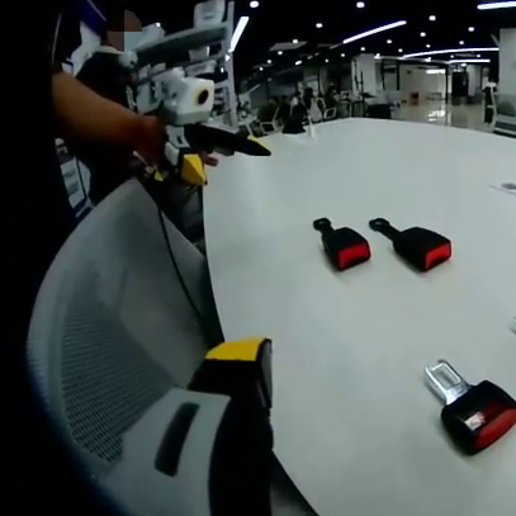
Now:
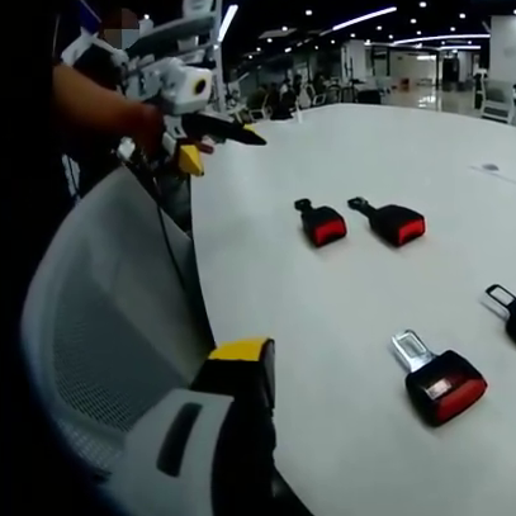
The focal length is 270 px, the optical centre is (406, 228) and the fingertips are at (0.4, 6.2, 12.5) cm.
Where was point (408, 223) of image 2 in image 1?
[435, 248]
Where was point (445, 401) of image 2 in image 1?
[484, 431]
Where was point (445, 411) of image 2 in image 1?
[483, 440]
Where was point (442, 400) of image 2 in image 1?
[481, 431]
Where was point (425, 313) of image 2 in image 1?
[455, 341]
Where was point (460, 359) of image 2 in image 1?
[497, 389]
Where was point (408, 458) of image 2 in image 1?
[445, 486]
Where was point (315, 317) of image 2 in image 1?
[341, 345]
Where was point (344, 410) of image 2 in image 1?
[377, 441]
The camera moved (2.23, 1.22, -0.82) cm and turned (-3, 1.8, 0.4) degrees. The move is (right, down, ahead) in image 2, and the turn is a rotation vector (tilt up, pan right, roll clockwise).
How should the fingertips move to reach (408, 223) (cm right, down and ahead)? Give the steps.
In image 1: (435, 248)
Lens distortion: small
Corrected for the turn = (435, 248) rotated by (3, -1.8, -0.4) degrees = (426, 234)
Parallax in x = 426 - 408 = 18 px
Pixels from centre = 426 - 406 = 20 px
Depth = (focal length * move right - pixels from centre * move ahead) / parallax = (270 * 2.23 - 20 * (-0.82)) / 18 = (602.1 - (-16.4)) / 18 = 618.5 / 18 = 34.4 cm
Right of the camera = (x - centre x) * depth / focal length = (408 - 406) * 34.4 / 270 = 0.3 cm
Down from the camera = (y - centre y) * depth / focal length = (223 - 228) * 34.4 / 270 = -0.6 cm
From the fingertips = (right, down, depth) - fingertips = (0.3, -0.6, 34.4) - (0.4, 6.2, 12.5) = (-0.1, -6.8, 21.9) cm
Between the fingers? no
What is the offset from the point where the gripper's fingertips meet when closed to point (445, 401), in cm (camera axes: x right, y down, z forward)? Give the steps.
In image 1: (484, 431)
Lens distortion: too large to triangulate
Depth ≈ 15.4 cm
Right of the camera ≈ 2.6 cm
Down from the camera ≈ 11.7 cm
From the fingertips = (right, down, depth) - fingertips = (2.6, 11.7, 15.4) - (0.4, 6.2, 12.5) = (2.2, 5.5, 2.9) cm
Between the fingers? no
